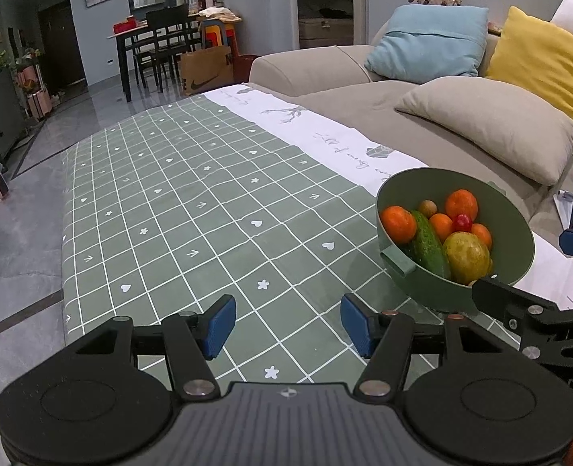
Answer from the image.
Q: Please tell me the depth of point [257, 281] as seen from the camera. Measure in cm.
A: Around 33.7 centimetres.
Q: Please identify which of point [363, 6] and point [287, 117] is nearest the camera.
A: Point [287, 117].
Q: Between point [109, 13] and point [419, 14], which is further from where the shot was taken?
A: Point [109, 13].
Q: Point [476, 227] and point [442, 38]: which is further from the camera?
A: Point [442, 38].
